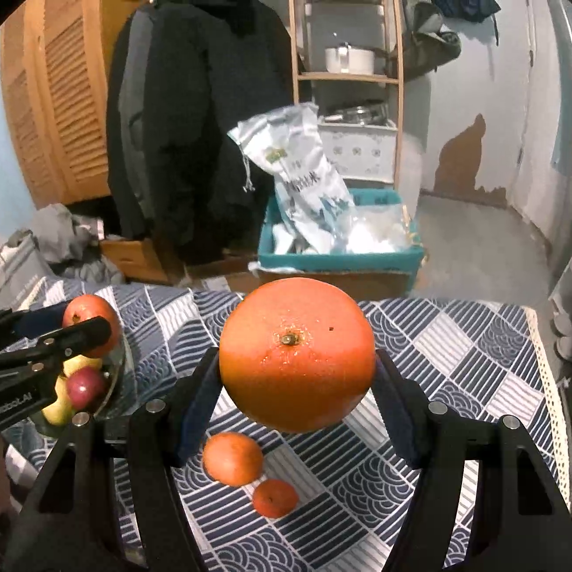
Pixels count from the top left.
Of the statements the large round orange at (x=296, y=344) is nearer or the red apple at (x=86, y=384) is nearer, regarding closeness to the lens, which one holds? The large round orange is nearer
If my eyes are on the large round orange at (x=296, y=344) and I'm where the camera is, should I glance left or right to spot the red apple? Left
After a left-right flip of the image, is the red apple to the right or left of the large round orange at (x=296, y=344)? Right
Comparing closeness to the camera, which of these claims is accurate: the red apple is nearer or the large round orange at (x=296, y=344) is nearer? The large round orange is nearer
